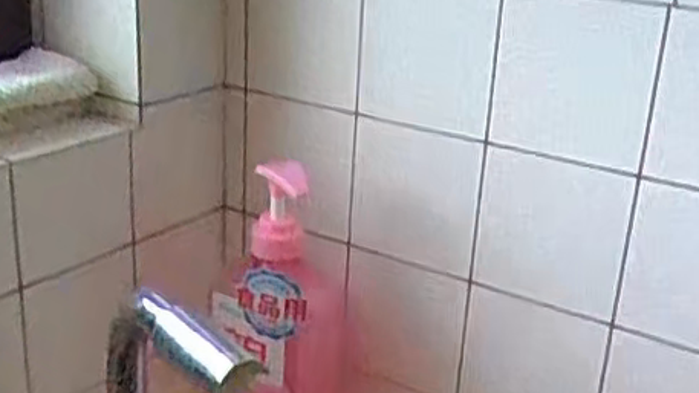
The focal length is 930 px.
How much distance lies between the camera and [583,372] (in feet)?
1.978

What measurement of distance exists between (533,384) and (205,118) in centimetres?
30.1

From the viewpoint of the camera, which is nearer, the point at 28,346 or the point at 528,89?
the point at 28,346

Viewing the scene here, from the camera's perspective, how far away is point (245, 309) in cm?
60.7

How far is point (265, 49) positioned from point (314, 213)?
0.131 metres

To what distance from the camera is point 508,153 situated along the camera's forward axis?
0.591m

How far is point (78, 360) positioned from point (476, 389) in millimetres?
275

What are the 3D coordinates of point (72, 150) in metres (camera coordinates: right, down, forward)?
(-0.185, -0.031, 0.618)

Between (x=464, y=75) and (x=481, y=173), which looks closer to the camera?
(x=481, y=173)

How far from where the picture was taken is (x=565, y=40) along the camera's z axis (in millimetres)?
614

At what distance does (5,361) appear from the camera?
0.596 meters

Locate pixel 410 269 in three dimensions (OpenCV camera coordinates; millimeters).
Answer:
(42, 51, 643)

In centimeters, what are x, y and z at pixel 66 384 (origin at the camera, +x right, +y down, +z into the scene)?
(-19.1, 12.7, 62.2)

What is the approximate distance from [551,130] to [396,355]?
222 millimetres

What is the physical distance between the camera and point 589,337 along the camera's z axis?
59.6cm

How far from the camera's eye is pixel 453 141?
23.95 inches

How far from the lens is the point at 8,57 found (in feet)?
2.121

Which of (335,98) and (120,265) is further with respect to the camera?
(335,98)

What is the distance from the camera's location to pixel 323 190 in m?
0.676

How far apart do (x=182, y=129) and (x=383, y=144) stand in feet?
0.512
